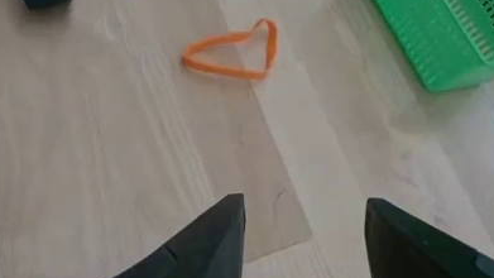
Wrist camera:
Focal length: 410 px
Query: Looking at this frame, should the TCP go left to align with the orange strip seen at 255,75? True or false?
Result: True
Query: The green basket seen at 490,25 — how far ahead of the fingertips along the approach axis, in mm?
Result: About 287 millimeters along the axis.
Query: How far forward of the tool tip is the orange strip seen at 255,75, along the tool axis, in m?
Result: Approximately 0.156 meters.
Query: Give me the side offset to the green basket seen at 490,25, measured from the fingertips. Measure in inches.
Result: Should be 7.4 inches right.
